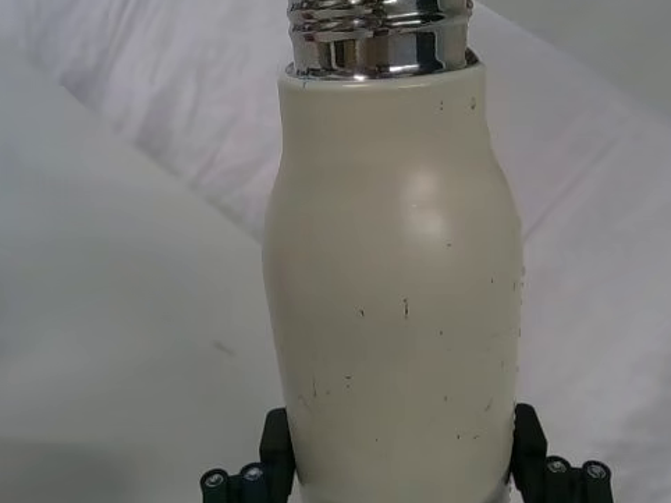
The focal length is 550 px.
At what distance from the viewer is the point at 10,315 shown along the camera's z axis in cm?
34.6

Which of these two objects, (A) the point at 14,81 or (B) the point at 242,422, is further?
(A) the point at 14,81

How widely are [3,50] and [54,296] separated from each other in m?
0.458

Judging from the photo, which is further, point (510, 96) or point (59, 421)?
point (510, 96)

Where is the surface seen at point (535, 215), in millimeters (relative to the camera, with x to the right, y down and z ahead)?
(187, -34, 498)

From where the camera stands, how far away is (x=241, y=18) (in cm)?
59.3

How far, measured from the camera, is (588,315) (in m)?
0.497

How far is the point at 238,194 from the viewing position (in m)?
0.631

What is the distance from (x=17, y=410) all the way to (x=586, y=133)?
46.3 centimetres

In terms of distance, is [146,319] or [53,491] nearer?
[53,491]

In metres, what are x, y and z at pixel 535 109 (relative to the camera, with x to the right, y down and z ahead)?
(0.182, -0.129, 0.484)

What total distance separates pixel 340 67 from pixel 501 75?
42.7 centimetres

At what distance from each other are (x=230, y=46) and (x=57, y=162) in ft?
0.703

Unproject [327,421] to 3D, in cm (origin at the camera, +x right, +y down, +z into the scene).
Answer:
(-0.2, 4.4, 14.1)

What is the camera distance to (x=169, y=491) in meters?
0.294

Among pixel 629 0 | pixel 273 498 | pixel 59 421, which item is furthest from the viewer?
pixel 629 0

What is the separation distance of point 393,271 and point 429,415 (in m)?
0.041

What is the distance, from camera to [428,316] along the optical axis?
121 mm

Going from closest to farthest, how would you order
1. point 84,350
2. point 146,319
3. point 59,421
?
point 59,421 → point 84,350 → point 146,319

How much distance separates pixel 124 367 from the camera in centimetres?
35.4

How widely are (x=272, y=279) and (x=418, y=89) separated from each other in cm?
5.8

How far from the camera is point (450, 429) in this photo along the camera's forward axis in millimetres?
137

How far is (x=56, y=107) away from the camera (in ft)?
2.040
